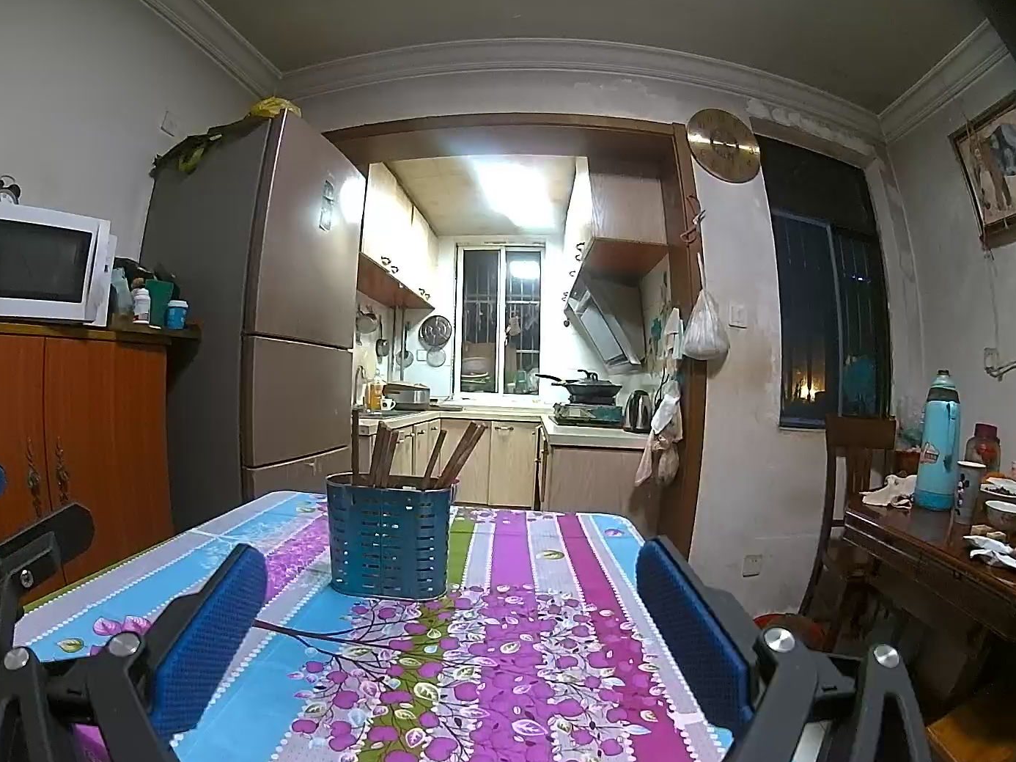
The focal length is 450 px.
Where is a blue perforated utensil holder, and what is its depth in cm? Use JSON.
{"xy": [386, 537], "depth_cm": 50.7}
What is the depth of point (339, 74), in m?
1.629
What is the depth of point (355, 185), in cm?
147.7
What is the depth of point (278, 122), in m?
1.034
